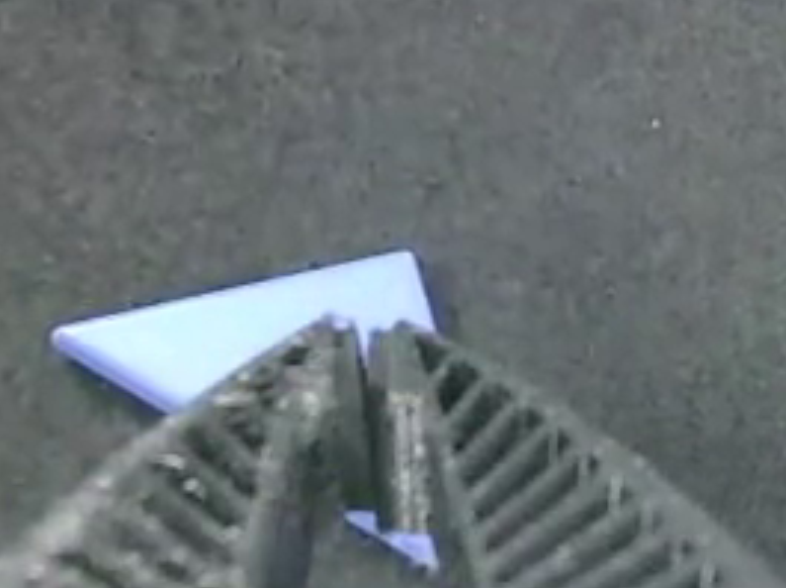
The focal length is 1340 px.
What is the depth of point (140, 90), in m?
0.193
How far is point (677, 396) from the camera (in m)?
0.193
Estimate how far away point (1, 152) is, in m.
0.185
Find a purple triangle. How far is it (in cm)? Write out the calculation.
Pixel: (206, 331)
Edges: (91, 373), (427, 298)
Size in pixels = √((427 - 91)² + (373 - 298)²) = 344 px
True size ≈ 4.4 cm
Depth = focal length · true size / size in pixels = 1340 · 4.4 / 344 = 17.1 cm
